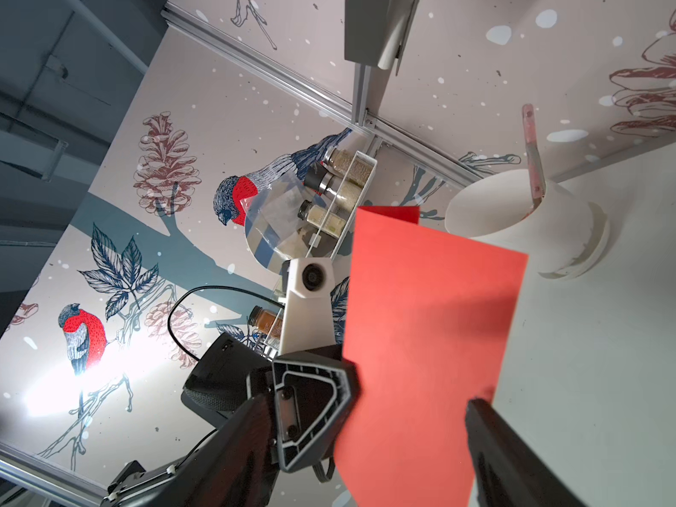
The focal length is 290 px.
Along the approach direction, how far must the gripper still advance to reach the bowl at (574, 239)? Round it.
Around 28 centimetres forward.
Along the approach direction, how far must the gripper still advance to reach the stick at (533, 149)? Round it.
Around 33 centimetres forward.
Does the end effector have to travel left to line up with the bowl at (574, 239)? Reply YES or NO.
NO
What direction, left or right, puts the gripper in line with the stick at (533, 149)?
Right, no doubt.
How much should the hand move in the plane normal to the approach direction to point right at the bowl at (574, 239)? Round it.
Move 27 centimetres right and 7 centimetres down.
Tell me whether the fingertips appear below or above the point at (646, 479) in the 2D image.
The fingertips appear above the point at (646, 479) in the 2D image.
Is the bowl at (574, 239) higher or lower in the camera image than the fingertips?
In the camera image, the bowl at (574, 239) appears higher than the fingertips.
